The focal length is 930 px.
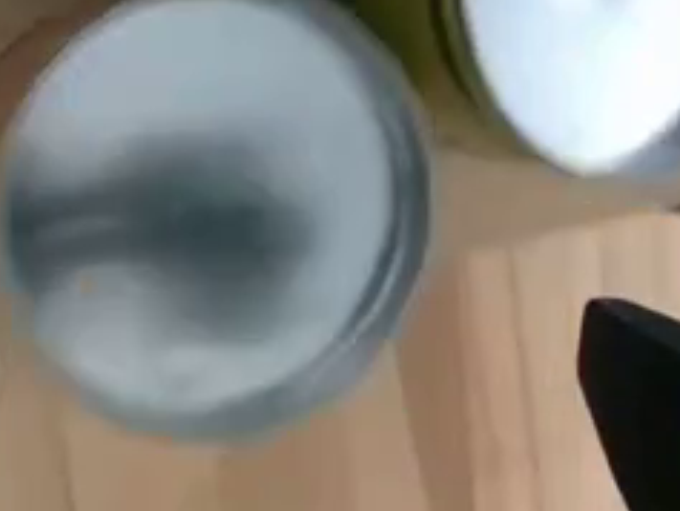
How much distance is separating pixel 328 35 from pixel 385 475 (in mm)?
211

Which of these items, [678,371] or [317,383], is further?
[317,383]

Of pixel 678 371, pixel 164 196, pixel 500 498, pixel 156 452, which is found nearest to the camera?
pixel 678 371

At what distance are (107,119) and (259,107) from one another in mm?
25

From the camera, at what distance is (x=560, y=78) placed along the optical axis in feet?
0.533

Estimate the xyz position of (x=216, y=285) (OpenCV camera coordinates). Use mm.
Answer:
(-20, 5, 145)

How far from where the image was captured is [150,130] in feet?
0.448

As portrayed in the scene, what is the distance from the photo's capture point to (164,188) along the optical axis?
139 millimetres

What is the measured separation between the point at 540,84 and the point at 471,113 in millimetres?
13

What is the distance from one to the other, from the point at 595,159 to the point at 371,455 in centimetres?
18.0

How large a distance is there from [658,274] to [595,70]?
218 mm

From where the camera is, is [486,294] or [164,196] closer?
[164,196]

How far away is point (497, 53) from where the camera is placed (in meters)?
0.157

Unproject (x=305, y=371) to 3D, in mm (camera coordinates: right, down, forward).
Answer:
(-6, 19, 156)

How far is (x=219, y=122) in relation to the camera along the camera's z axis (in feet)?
0.466

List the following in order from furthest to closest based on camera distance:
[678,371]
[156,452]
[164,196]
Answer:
[156,452], [164,196], [678,371]

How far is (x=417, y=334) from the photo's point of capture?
323mm

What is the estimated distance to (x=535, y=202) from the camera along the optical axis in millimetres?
291

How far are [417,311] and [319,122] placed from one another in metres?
0.179

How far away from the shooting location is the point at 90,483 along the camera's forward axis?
0.922 ft

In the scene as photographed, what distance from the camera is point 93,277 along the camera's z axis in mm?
136

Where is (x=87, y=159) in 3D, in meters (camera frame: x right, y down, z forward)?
(-0.037, -0.014, 0.132)

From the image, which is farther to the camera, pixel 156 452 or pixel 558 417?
pixel 558 417
